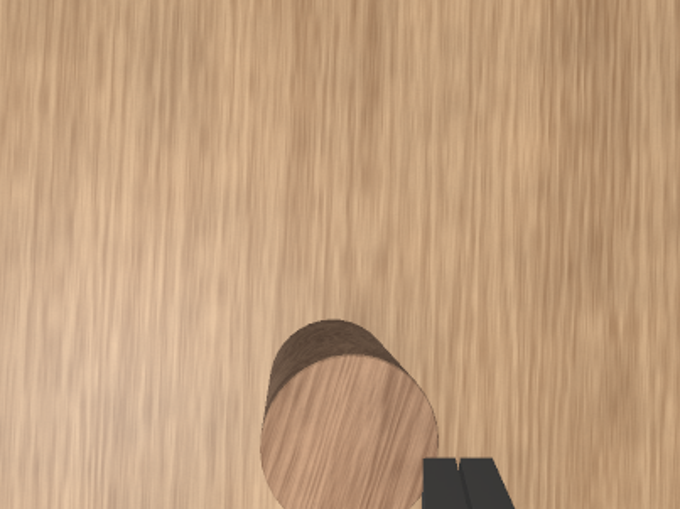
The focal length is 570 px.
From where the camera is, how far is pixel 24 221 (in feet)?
0.74

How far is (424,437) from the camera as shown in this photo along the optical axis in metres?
0.16

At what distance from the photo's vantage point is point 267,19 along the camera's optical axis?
23.1 cm

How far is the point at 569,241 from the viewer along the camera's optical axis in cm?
24.3

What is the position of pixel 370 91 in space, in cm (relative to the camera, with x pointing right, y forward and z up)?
(1.3, 23.5, 6.8)

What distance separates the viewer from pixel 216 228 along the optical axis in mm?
231

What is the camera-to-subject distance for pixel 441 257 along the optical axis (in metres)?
0.24

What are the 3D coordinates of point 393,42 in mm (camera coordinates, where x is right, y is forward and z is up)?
(23, 235, 89)

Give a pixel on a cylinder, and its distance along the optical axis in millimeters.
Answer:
[345, 430], 160 millimeters

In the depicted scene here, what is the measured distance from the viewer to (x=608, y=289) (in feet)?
0.81

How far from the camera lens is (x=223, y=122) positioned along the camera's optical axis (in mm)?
230
